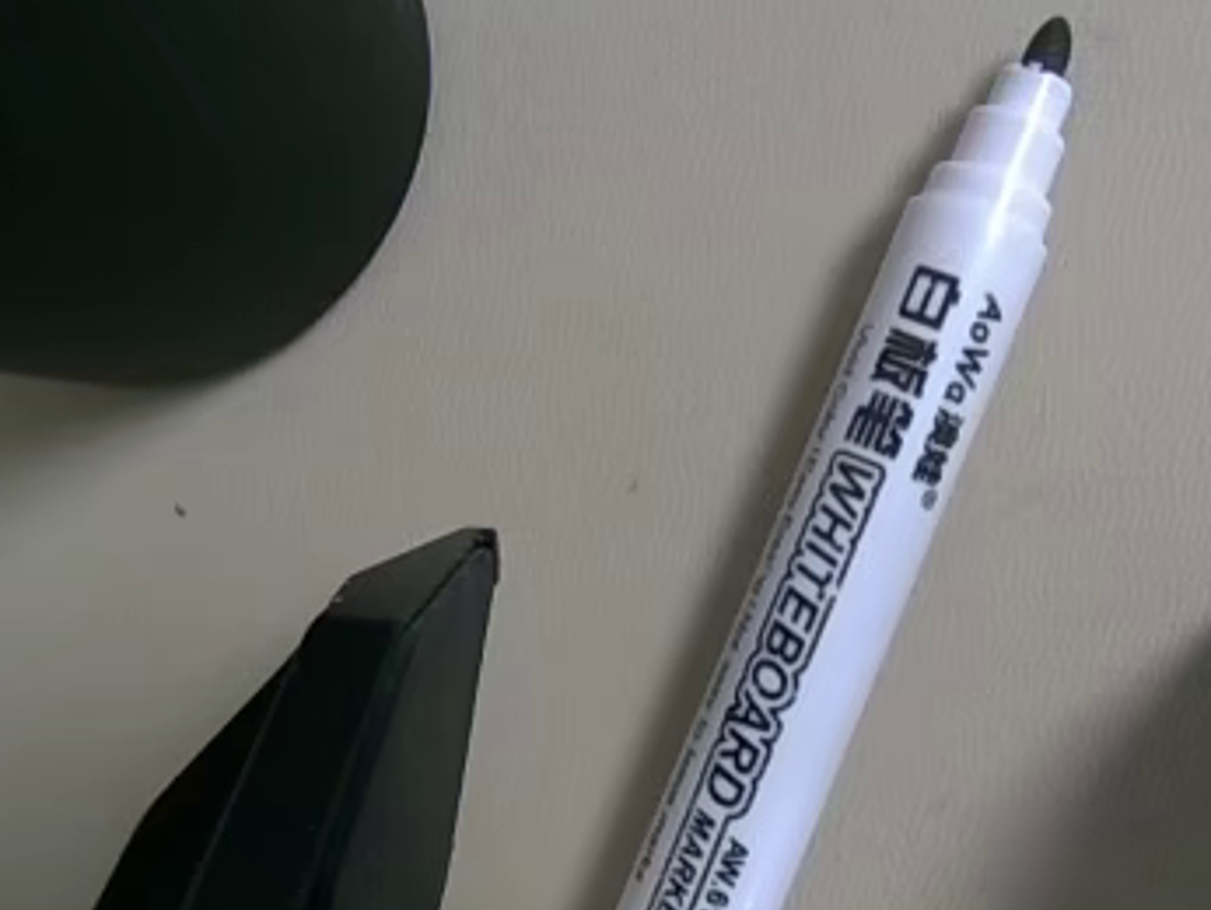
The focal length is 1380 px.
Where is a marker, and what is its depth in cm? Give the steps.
Location: (817, 582)
Endpoints: (756, 572), (895, 628)
Span in the image = sqrt((895 - 756)**2 + (628 - 572)**2) = 150 px
Actual span ~ 1.4 cm
Depth = focal length * actual span / span in the image = 1380 * 1.4 / 150 = 12.9 cm
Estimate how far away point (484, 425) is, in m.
0.138
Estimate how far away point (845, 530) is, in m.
0.122
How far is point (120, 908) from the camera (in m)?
0.082
